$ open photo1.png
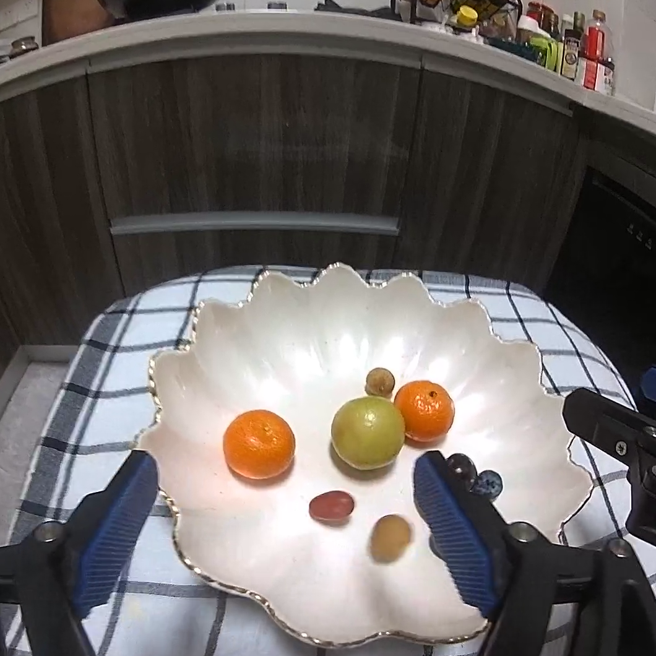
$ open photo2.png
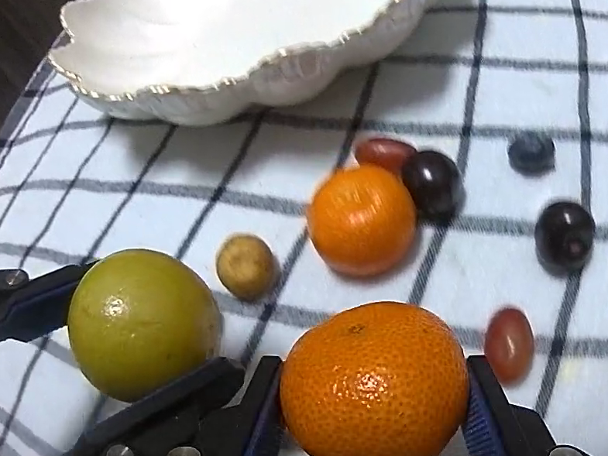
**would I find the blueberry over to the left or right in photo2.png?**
Right.

